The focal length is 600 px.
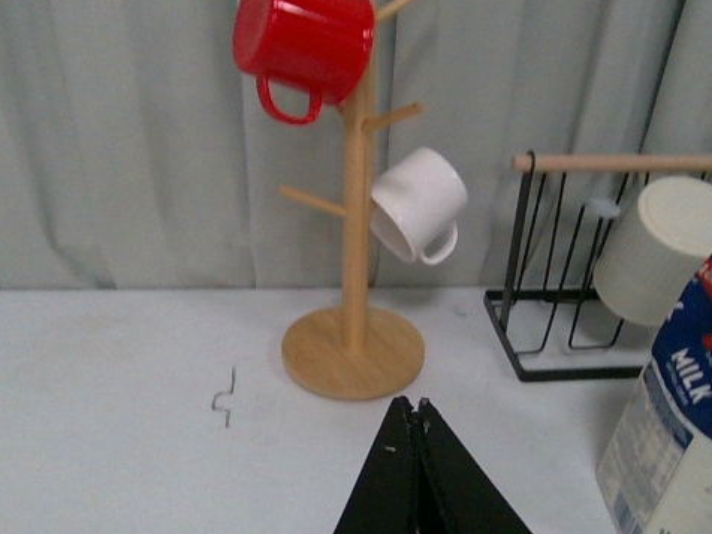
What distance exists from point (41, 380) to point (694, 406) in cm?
48.6

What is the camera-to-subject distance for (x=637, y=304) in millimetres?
473

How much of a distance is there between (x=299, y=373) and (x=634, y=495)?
0.261 metres

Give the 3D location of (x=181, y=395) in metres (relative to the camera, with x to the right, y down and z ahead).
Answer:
(-0.144, 0.107, 0.489)

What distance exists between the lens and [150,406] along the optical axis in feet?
1.569

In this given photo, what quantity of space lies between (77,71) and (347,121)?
22.5 centimetres

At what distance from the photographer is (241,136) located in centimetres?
51.9

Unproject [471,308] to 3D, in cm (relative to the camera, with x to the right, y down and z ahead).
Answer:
(11.8, 4.3, 61.1)

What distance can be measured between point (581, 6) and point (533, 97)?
78 millimetres

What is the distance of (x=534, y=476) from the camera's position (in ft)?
1.397

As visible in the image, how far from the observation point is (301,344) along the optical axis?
1.734 ft

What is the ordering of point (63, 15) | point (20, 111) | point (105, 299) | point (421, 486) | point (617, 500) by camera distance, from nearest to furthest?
point (421, 486) → point (617, 500) → point (63, 15) → point (20, 111) → point (105, 299)

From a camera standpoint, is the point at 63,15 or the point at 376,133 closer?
the point at 63,15

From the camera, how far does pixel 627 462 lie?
0.376 metres

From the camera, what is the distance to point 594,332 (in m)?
0.571

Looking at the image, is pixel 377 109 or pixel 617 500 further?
pixel 377 109

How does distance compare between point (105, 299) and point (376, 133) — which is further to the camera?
point (105, 299)

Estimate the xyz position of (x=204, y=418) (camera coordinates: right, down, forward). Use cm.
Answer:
(-12.0, 11.9, 46.7)

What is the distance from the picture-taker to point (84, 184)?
1.758 ft

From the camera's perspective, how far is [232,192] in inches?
21.61

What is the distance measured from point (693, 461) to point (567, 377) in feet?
0.670

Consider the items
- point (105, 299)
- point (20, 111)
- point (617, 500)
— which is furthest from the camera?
point (105, 299)

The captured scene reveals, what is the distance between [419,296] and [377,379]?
0.157 metres
